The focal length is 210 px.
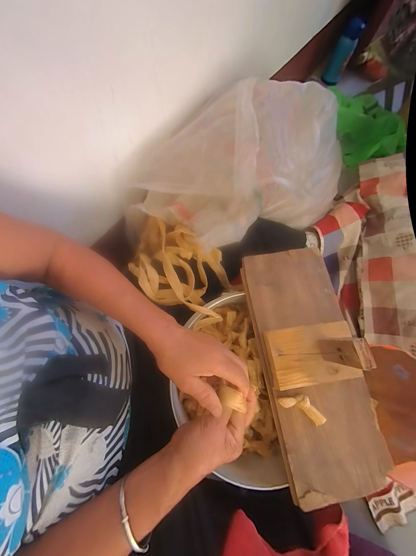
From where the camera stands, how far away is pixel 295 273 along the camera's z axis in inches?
15.92

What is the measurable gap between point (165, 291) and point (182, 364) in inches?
7.65

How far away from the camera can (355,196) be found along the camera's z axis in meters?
0.747

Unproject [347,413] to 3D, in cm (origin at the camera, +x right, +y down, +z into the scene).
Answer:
(21.6, 20.9, 33.1)

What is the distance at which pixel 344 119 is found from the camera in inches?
33.16

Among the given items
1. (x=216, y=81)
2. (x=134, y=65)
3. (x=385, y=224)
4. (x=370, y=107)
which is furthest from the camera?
(x=370, y=107)

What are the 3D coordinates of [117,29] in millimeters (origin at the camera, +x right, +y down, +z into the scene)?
(-129, -353, 303)

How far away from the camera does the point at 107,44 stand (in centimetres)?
30.2

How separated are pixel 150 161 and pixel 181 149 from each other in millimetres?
67

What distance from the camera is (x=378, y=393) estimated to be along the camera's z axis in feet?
1.789

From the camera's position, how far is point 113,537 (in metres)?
0.223

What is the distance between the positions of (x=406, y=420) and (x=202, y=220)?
622 millimetres

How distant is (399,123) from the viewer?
0.791m

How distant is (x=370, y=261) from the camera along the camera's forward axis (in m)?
0.659

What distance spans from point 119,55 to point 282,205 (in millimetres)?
419

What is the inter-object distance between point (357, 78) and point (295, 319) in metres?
1.424

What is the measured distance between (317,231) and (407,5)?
0.726m

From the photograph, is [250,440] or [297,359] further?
[250,440]

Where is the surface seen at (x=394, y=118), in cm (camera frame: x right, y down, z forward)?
(69.8, -59.5, 79.8)

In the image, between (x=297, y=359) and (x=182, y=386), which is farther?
(x=297, y=359)

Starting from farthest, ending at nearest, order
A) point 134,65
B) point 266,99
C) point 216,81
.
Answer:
point 216,81
point 266,99
point 134,65

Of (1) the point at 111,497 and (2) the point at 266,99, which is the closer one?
(1) the point at 111,497

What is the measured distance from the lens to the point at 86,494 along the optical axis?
0.793 ft
